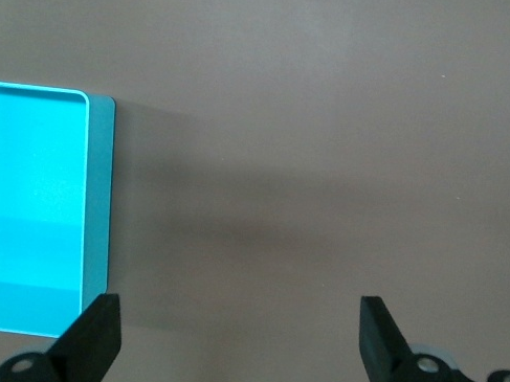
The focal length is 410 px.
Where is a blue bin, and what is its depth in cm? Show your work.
Position in the image: (20, 154)
Endpoints: (11, 331), (22, 85)
Apparent size = √((22 - 11)² + (331 - 85)²) = 246 px
Actual size ≈ 33.4 cm
Distance = focal length × actual size / apparent size = 410 × 33.4 / 246 = 55.7 cm
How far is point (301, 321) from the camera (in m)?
0.617
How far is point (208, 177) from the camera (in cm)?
58.9
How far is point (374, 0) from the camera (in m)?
0.547
